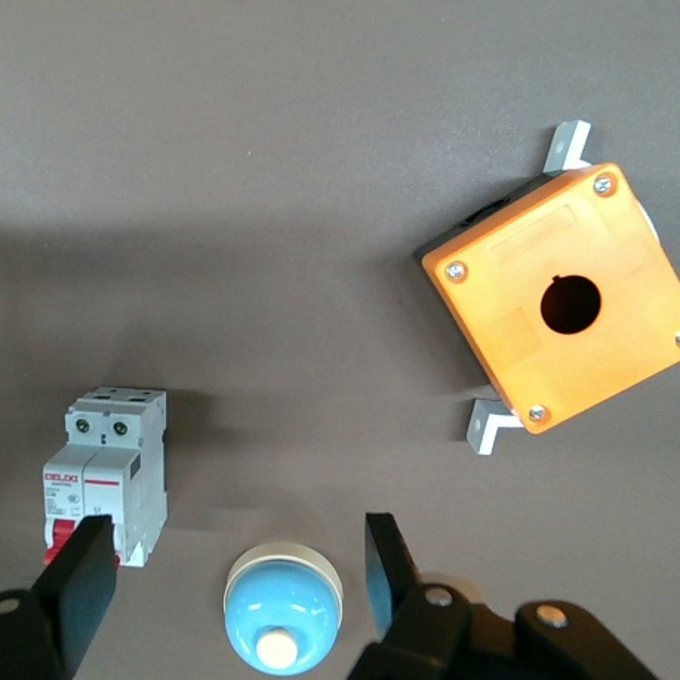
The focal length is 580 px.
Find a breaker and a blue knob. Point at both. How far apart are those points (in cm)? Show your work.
Breaker: pixel (107, 474), depth ≈ 24.0 cm
Blue knob: pixel (282, 617), depth ≈ 27.8 cm
Offset in the image plane ≈ 10.8 cm
Depth offset = 27.8 − 24.0 = 3.8 cm
Total distance = √(offset in the image plane² + depth offset²) = √(10.8² + 3.8²) = 11.4 cm
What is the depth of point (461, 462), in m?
0.290
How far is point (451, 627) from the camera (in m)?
0.100
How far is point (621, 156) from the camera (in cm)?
25.4
